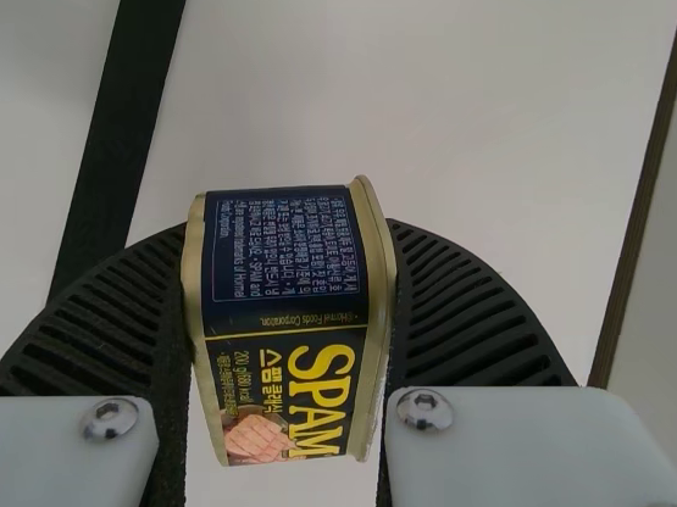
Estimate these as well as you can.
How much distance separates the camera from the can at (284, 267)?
10.2 centimeters
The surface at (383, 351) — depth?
10.8 centimeters
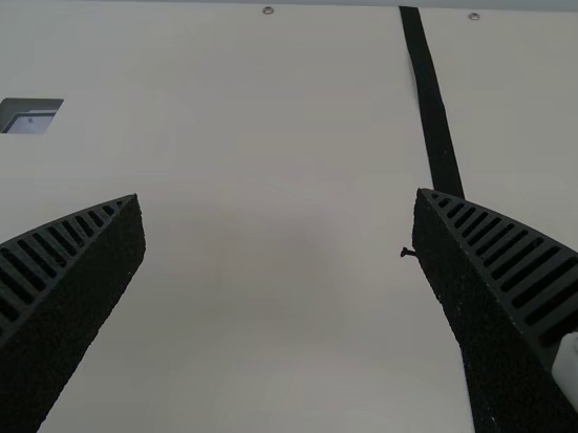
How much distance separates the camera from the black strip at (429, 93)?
40.4 centimeters
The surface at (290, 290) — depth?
28.9 centimeters
